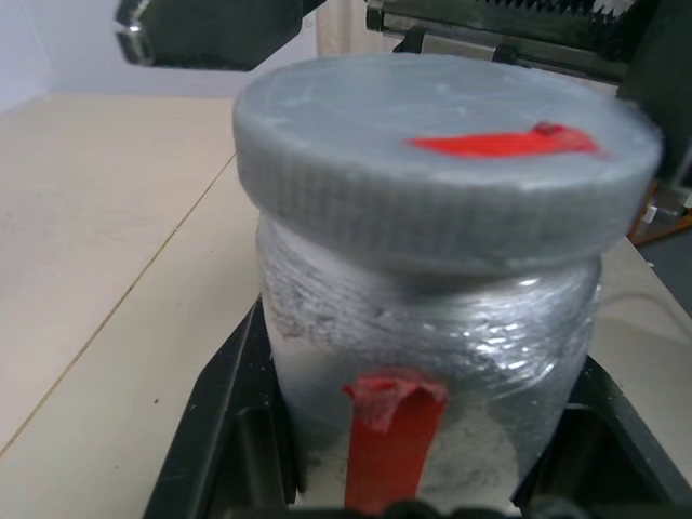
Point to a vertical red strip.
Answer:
[391,433]

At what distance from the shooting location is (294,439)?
0.064m

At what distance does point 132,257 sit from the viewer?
33.0 centimetres

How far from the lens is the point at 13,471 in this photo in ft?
0.651

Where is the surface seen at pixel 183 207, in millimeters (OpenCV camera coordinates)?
(-150, -50, 391)

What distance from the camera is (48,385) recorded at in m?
0.236

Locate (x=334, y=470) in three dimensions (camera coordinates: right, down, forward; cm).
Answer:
(-0.2, 3.1, 6.2)

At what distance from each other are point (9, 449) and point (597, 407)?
0.853ft

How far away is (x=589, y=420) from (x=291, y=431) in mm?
44

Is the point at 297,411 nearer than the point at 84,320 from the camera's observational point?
Yes

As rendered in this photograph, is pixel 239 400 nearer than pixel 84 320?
Yes

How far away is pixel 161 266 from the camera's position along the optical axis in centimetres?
32.1

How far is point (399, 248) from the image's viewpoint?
0.052 meters

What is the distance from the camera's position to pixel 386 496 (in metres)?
0.060

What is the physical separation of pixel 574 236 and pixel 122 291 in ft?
1.017

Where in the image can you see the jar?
[428,346]

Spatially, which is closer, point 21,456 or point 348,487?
point 348,487

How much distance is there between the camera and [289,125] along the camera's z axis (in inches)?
2.27

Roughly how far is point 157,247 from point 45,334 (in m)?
0.102
